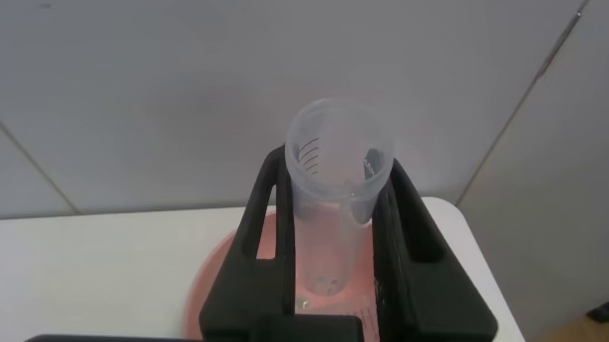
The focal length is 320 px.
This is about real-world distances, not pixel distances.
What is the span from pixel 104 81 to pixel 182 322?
18.7 cm

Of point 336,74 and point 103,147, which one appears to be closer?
point 336,74

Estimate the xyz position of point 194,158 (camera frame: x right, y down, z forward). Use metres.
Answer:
(-0.094, -0.011, 0.277)

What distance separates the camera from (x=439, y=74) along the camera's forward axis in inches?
9.44

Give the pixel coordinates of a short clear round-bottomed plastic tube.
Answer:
(336, 203)

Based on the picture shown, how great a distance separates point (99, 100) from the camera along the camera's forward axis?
227 mm

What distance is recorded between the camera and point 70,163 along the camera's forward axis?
268 mm

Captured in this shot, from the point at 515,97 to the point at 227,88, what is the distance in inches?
9.01

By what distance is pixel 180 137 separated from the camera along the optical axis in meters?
0.258

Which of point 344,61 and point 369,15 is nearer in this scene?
point 369,15

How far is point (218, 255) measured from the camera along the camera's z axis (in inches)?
8.54

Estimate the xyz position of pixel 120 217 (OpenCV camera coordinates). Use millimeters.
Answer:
(-180, 46, 313)

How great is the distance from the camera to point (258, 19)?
0.198 metres

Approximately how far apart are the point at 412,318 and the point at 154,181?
0.278m

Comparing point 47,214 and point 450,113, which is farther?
point 47,214

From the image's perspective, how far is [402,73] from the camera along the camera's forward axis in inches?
9.28

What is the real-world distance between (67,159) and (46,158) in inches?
0.61

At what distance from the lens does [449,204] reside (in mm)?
337
